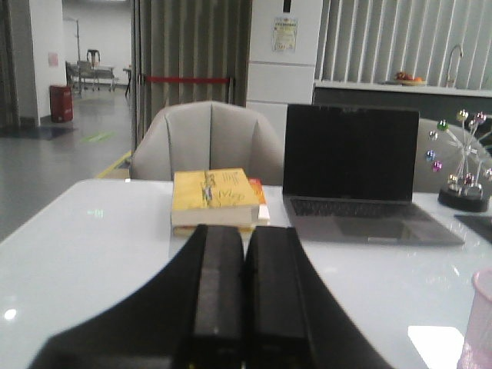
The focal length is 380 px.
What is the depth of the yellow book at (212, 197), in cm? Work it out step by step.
True size ≈ 14.3 cm
Opposite edges: (173, 197), (256, 197)
Apparent size = 256 - 173 = 83 px
Distance = focal length × true size / apparent size = 380 × 14.3 / 83 = 65.5 cm
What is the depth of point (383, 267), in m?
0.58
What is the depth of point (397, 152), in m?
0.84
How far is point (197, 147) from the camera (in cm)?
117.5
